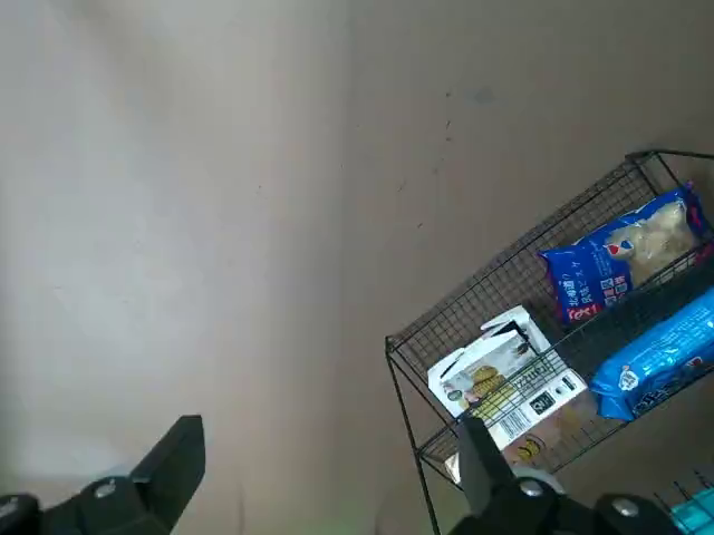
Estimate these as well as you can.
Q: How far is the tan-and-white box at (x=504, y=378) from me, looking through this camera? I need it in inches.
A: ~21 inches
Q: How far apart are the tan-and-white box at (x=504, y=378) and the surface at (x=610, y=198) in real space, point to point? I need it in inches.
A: ~11 inches
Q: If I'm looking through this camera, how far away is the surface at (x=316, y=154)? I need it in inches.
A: ~23 inches
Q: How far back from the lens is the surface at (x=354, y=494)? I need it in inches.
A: ~25 inches
